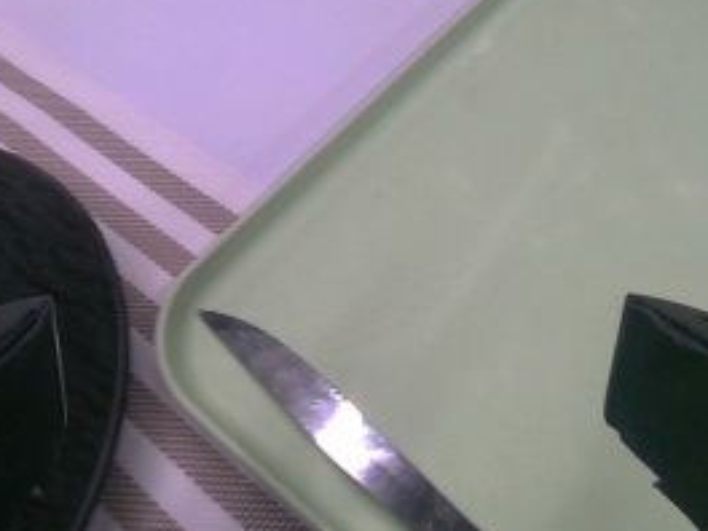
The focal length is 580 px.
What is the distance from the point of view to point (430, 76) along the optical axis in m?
0.254

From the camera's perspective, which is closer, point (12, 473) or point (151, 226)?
point (12, 473)

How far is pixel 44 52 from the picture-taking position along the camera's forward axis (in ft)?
0.858

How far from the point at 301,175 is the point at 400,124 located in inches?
2.07

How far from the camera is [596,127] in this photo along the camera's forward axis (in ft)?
0.806

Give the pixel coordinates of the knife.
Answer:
(349,438)

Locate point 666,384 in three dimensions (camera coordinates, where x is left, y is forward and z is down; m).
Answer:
(-0.042, 0.085, 0.016)

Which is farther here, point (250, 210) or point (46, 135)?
point (46, 135)

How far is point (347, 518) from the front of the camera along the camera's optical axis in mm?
159

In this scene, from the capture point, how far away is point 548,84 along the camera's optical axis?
257mm

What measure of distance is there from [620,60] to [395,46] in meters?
0.095

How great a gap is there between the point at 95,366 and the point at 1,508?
95 millimetres

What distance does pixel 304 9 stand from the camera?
286 mm

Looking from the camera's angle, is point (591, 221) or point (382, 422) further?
point (591, 221)

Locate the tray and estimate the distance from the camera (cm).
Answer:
[575, 205], 22.4 cm

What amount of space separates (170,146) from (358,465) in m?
0.148

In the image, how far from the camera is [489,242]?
0.699ft

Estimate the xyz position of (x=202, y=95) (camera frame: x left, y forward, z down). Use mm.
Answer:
(67, 251, -75)

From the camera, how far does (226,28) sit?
276 mm
